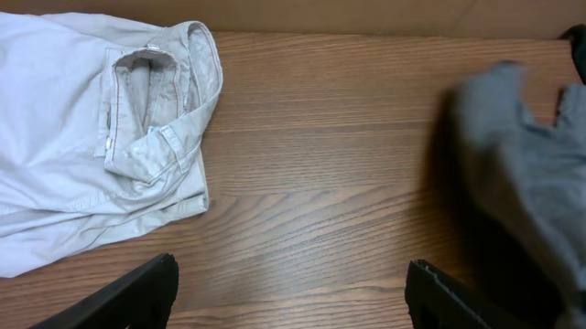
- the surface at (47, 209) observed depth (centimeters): 29.3
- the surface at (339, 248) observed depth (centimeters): 37.4
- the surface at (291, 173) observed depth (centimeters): 39.5
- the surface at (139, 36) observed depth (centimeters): 38.1
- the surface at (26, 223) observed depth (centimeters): 28.9
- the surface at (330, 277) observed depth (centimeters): 36.1
